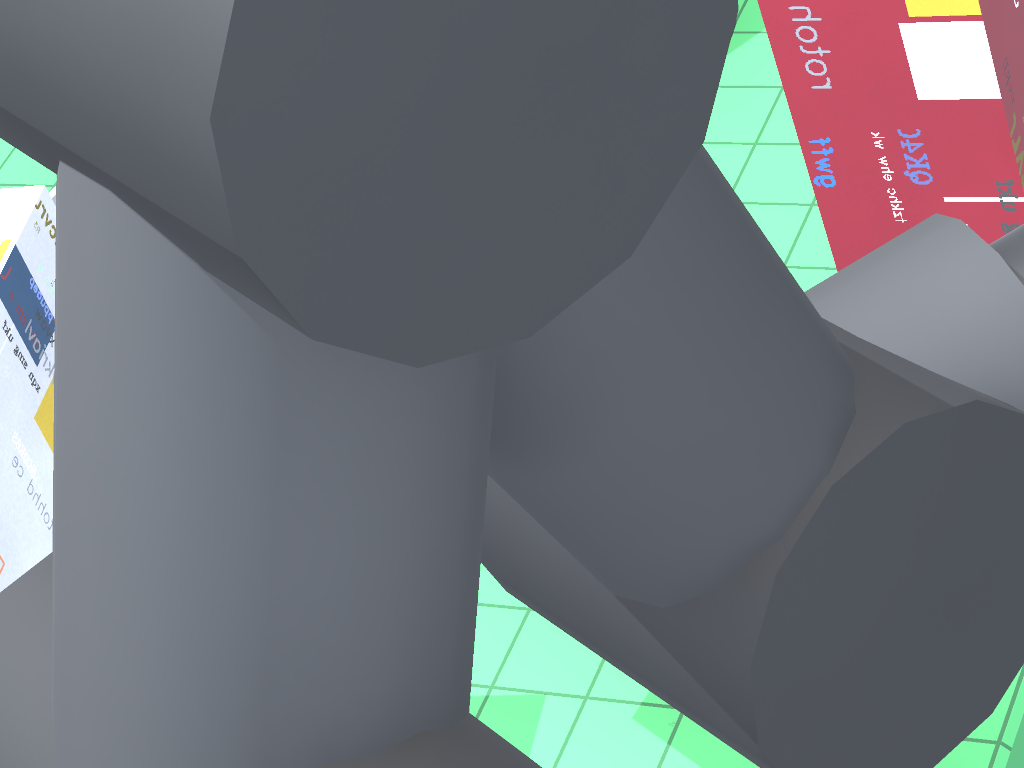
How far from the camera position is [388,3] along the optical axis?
1.363 feet

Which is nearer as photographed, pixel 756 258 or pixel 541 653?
pixel 756 258

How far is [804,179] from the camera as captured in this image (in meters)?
0.878

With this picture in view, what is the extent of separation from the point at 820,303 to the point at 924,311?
2.5 centimetres

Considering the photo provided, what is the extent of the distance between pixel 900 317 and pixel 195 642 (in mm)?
228

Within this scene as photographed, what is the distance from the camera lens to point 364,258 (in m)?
0.430

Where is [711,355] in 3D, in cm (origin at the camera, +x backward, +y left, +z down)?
(-55.1, -3.6, -0.5)

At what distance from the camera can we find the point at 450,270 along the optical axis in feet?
1.448

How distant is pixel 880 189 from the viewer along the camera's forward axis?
759 mm

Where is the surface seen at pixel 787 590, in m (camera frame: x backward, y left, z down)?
(-0.612, -0.056, 0.042)

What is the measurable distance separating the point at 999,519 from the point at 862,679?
4.6cm

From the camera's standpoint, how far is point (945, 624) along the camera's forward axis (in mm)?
650

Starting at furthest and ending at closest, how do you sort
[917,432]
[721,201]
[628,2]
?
[917,432] > [721,201] > [628,2]

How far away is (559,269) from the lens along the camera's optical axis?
1.493 feet

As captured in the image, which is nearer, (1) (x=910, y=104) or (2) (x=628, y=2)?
(2) (x=628, y=2)

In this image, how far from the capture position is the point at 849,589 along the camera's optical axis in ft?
2.050

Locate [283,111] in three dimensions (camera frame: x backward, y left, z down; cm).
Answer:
(-41.1, 3.1, -3.7)

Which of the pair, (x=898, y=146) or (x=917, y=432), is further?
(x=898, y=146)

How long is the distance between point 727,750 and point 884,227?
0.142 meters

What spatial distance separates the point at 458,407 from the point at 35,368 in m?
0.184

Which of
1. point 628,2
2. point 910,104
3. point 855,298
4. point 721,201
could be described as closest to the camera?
point 628,2

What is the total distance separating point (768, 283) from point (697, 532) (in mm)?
55

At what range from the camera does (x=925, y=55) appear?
0.723 metres
